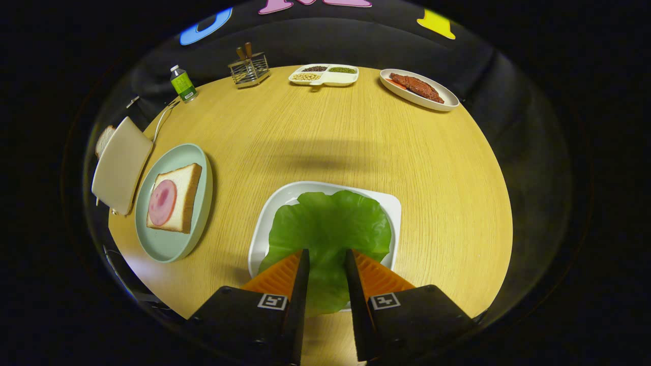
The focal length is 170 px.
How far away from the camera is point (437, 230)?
164 mm

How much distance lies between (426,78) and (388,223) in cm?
50.2

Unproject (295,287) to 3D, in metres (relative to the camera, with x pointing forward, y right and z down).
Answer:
(0.085, -0.022, 0.070)

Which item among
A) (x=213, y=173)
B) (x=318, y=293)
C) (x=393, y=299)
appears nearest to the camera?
(x=393, y=299)

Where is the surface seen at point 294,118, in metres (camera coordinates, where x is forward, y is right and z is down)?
(0.254, -0.061, -0.137)

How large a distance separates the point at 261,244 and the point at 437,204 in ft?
0.701

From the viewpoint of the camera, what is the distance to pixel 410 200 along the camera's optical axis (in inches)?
7.18

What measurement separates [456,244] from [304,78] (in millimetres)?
464

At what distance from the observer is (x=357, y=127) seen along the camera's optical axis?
23.8cm

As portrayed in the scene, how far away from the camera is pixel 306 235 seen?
15.3 cm

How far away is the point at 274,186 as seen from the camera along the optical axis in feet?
0.645

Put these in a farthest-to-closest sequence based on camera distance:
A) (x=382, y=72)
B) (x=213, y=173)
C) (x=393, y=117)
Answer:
1. (x=382, y=72)
2. (x=393, y=117)
3. (x=213, y=173)

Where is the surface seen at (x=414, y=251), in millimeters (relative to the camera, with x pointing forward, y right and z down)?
(155, 92, 78)

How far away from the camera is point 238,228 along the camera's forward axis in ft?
0.566

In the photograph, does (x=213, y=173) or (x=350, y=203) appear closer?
(x=350, y=203)

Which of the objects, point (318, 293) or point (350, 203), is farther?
point (350, 203)

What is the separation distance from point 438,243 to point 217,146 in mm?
371

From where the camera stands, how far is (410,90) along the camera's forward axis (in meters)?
0.302

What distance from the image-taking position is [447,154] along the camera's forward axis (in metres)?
0.213

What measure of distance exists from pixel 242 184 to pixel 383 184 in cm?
17.9

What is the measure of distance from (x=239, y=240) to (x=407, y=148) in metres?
0.263

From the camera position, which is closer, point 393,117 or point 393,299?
point 393,299

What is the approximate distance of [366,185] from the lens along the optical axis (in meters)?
0.193
